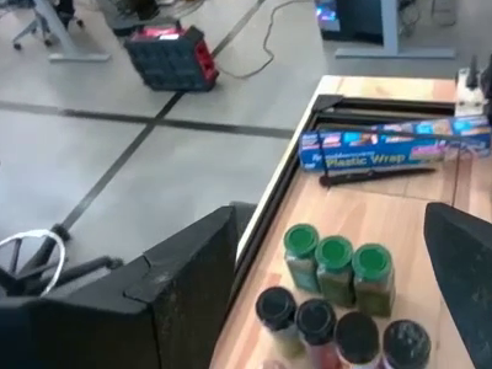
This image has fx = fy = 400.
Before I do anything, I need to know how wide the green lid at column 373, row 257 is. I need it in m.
Approximately 0.04 metres

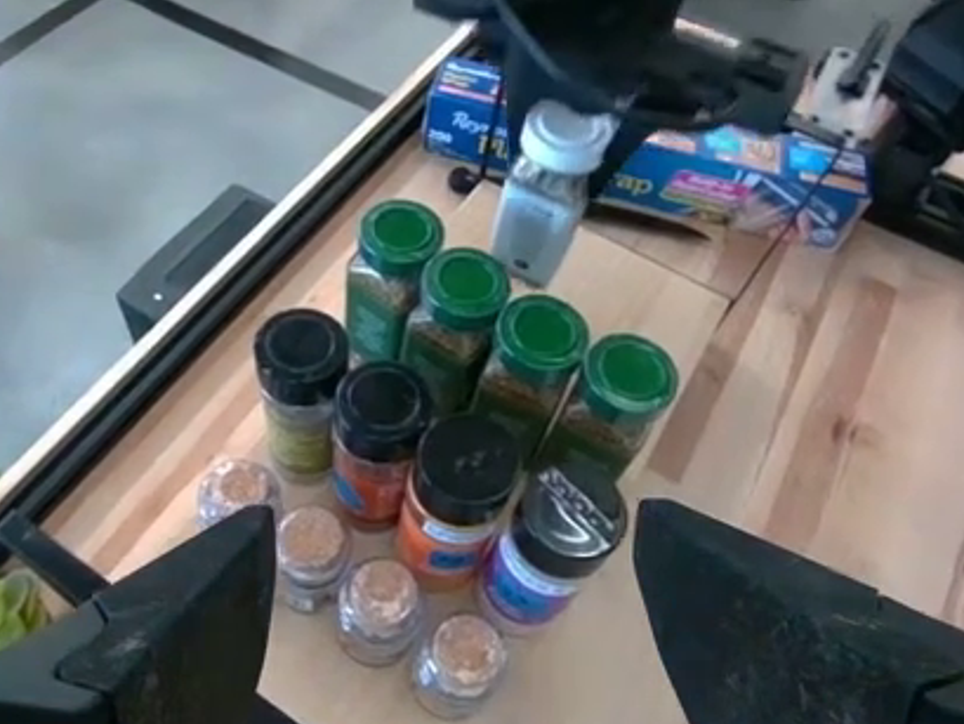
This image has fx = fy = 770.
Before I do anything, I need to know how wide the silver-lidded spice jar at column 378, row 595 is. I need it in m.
Approximately 0.04 metres

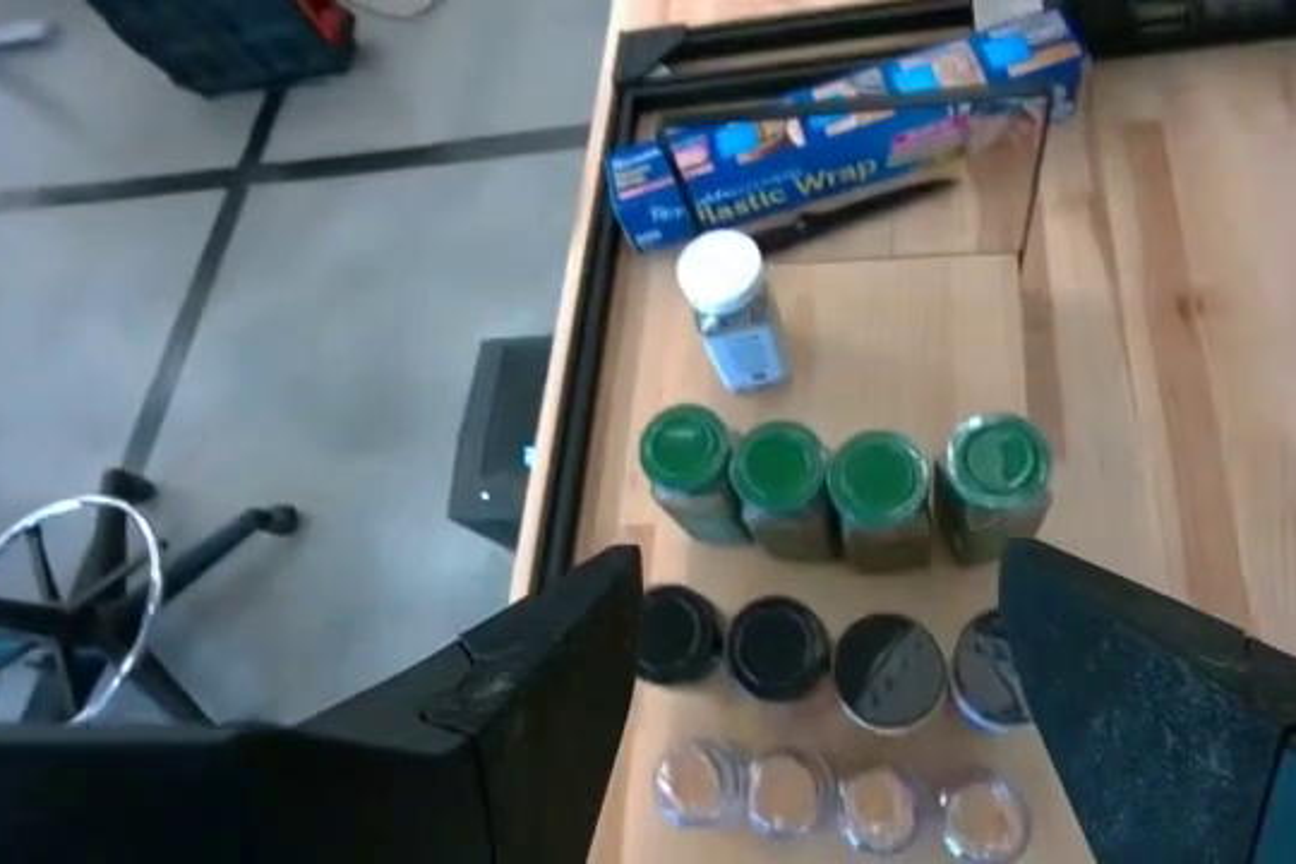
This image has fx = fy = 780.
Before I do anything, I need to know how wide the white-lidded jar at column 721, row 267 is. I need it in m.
Approximately 0.04 metres

